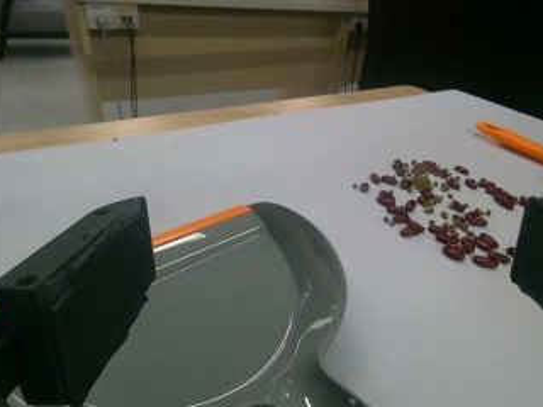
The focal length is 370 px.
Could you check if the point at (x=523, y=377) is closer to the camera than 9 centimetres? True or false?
False
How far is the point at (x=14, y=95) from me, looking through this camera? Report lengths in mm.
The z-distance from the camera to the point at (x=14, y=95) is 2429 millimetres.
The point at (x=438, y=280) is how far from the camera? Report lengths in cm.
The depth of the point at (x=438, y=280) is 24.4 centimetres.
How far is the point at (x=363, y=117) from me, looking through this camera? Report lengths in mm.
The range from the camera to the point at (x=363, y=117) is 504 millimetres.
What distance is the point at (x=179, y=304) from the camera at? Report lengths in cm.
The point at (x=179, y=304) sits 21.3 centimetres from the camera.
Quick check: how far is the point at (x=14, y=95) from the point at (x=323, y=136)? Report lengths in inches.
A straight line from the point at (x=14, y=95) to the point at (x=323, y=136) would be 105.7 inches long.
